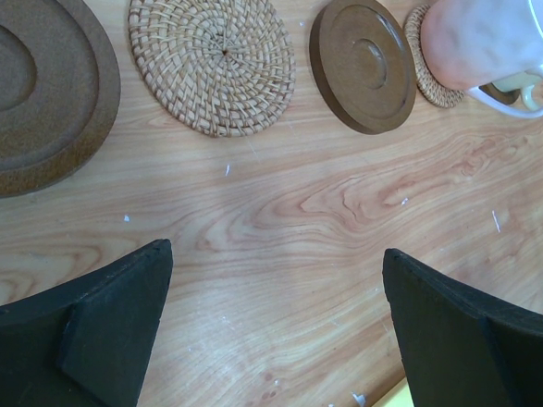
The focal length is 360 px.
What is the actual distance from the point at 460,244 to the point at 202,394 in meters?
0.27

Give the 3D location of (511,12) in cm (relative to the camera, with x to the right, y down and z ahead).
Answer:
(17.3, -13.8, 25.6)

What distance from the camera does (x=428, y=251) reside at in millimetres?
317

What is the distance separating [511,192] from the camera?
411 mm

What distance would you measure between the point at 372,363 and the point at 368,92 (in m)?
0.21

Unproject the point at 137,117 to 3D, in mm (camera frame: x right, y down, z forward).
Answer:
(-71, -45, 192)

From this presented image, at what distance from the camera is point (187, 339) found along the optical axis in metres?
0.20

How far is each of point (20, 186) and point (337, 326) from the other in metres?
0.20

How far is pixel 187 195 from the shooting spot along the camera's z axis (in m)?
0.20

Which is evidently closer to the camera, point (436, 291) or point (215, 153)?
point (436, 291)

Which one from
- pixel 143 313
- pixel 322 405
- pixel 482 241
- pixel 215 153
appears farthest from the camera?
pixel 482 241

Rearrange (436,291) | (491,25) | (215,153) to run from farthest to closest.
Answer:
1. (491,25)
2. (215,153)
3. (436,291)

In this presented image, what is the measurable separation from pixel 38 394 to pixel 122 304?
1.37 inches

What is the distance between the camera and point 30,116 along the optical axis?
0.16 meters

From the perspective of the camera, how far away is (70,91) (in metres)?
0.17

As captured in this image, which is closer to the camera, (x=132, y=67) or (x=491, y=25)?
(x=132, y=67)

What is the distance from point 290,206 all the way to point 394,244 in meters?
0.11

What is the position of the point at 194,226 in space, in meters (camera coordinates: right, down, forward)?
(-0.043, 0.013, 0.203)

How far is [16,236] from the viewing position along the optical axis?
0.522ft

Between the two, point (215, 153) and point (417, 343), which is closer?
point (417, 343)

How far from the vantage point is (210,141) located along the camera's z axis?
8.39 inches

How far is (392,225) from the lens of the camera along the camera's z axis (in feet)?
0.96

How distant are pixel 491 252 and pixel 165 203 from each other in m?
0.35
